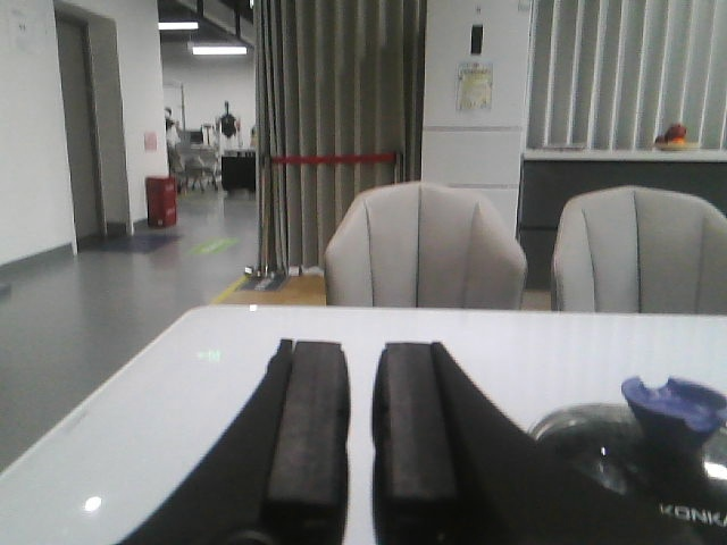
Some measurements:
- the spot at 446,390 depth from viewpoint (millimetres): 94
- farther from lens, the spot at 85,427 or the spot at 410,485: spot at 85,427
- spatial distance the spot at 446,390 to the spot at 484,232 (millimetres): 1271
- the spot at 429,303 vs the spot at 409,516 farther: spot at 429,303
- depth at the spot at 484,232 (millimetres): 1334
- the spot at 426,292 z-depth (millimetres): 1397
